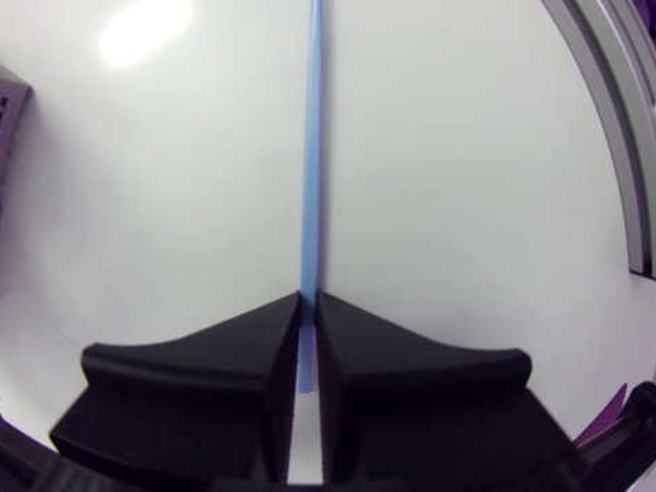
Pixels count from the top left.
[INFO] sensor-to-spot at (526, 305) distance: 13.7 centimeters.
[INFO] distance from camera to the spot at (457, 170): 11.7 centimeters.
[INFO] the blue stick located at (315, 137) range from camera: 10.5 centimeters.
[INFO] the spot at (484, 213) range from camera: 12.3 centimeters.
[INFO] d(the spot at (537, 140), the blue stick located at (315, 137)): 11.0 centimeters.
[INFO] the spot at (118, 11) camera depth: 8.3 centimeters.
